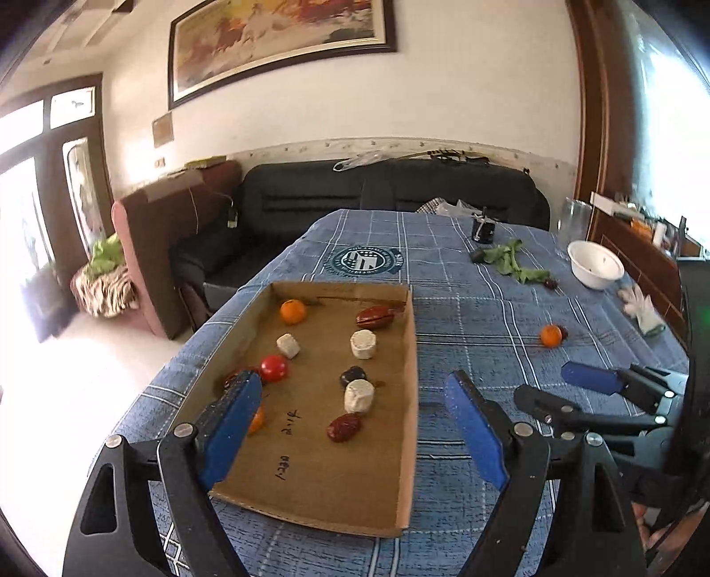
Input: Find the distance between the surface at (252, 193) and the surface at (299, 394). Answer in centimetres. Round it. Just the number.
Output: 161
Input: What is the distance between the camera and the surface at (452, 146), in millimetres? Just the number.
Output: 1355
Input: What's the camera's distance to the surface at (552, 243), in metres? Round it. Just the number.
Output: 0.59
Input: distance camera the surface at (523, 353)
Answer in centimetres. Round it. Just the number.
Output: 30
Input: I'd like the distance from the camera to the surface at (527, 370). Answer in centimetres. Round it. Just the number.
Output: 27
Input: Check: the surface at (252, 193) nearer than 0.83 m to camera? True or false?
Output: false
